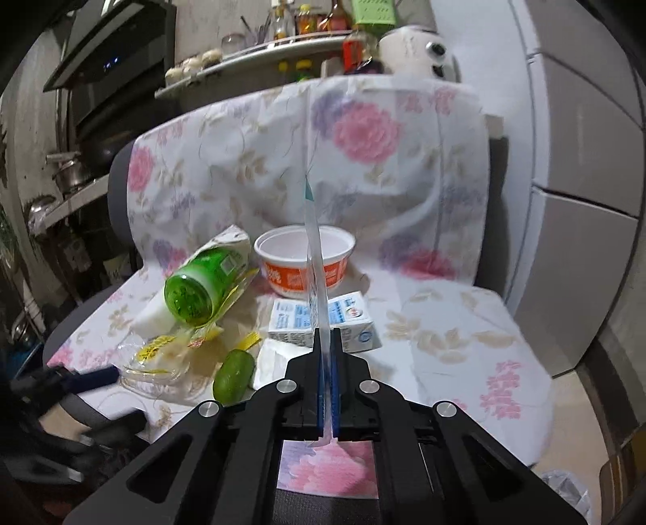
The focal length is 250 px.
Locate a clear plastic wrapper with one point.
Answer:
(313, 242)

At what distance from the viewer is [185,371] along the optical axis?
204 millimetres

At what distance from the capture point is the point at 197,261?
0.273 meters

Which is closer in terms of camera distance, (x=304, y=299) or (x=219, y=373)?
(x=219, y=373)

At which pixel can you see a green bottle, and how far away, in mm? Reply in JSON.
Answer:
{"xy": [194, 291], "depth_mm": 244}

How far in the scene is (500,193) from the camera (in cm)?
45.2

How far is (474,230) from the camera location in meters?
0.359

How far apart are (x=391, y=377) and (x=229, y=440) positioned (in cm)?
19.3

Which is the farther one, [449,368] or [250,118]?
[250,118]

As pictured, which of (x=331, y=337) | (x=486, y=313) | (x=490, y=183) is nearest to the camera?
(x=331, y=337)

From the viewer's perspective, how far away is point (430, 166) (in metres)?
0.338

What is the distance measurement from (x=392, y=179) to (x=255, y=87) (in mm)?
723

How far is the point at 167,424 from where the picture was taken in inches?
6.89

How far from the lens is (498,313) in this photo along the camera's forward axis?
0.272m

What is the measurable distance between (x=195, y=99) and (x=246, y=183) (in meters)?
0.770

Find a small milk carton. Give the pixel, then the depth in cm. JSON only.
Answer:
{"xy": [349, 311], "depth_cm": 26.7}

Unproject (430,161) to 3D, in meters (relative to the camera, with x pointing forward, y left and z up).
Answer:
(0.336, -0.164, 0.178)

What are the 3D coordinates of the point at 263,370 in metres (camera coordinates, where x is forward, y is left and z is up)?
(0.226, 0.061, -0.092)

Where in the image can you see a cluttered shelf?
(283, 40)

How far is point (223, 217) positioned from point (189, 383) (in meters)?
0.301

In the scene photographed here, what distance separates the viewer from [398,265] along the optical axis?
428 millimetres

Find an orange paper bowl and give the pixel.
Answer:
(301, 263)
